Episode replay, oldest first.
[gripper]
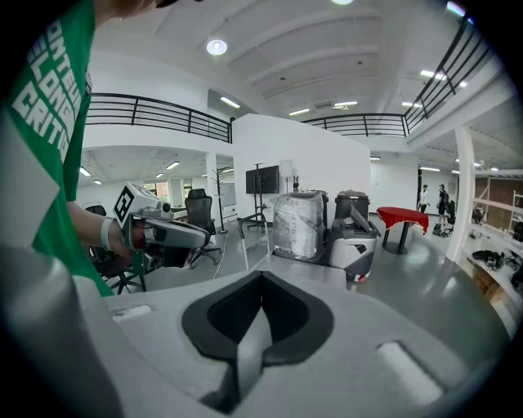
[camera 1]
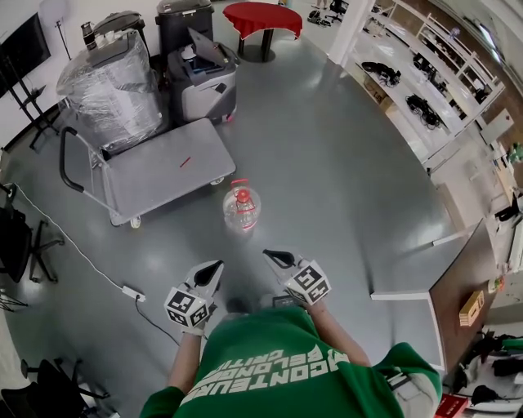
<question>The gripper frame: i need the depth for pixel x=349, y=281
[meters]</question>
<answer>Its depth is about 1.25 meters.</answer>
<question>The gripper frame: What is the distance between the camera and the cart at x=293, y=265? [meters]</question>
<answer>About 1.48 meters.</answer>
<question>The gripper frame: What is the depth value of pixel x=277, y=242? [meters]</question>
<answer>About 1.76 meters.</answer>
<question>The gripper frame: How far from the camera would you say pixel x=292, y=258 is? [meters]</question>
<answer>It's 1.62 meters away.</answer>
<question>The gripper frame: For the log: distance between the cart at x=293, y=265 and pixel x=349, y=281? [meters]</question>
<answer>I'd say 0.76 meters.</answer>
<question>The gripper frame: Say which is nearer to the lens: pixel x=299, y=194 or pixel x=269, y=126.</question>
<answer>Pixel x=299, y=194 is the nearer one.</answer>
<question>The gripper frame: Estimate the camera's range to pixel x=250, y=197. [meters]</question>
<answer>Depth: 3.97 meters.</answer>
